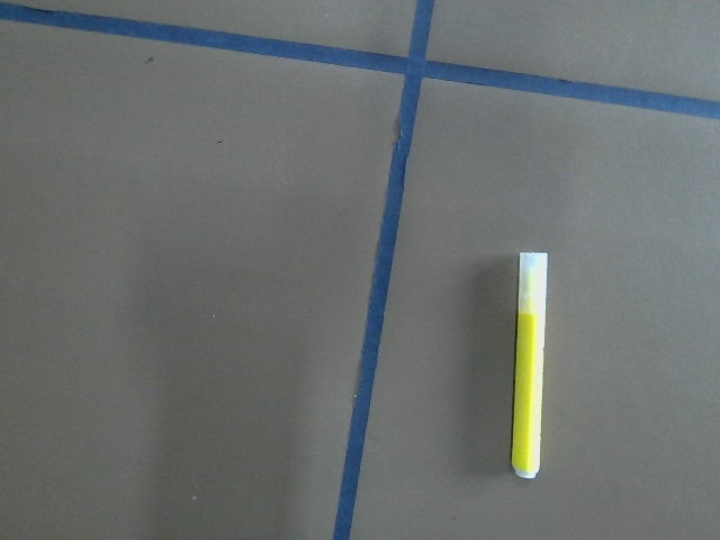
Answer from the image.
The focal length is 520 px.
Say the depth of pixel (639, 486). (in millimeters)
Around 318 mm
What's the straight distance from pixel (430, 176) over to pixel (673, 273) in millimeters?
Around 158 mm
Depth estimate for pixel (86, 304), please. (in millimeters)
Around 320 mm
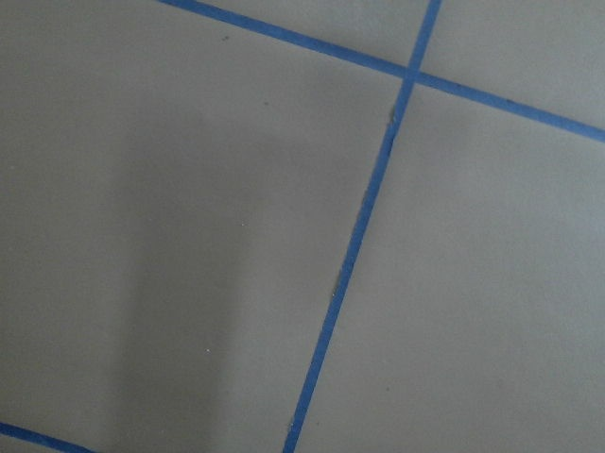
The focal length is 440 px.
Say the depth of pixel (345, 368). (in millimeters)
Around 382 mm
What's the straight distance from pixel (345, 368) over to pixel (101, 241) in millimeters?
Around 238 mm
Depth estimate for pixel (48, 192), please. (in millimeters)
Around 373 mm
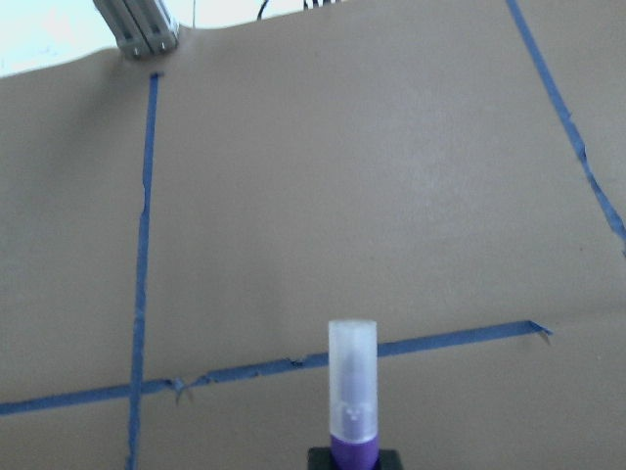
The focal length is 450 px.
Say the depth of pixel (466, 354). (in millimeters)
Around 367 mm
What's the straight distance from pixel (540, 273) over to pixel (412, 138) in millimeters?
Around 191 mm
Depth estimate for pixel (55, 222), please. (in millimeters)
Around 494 mm
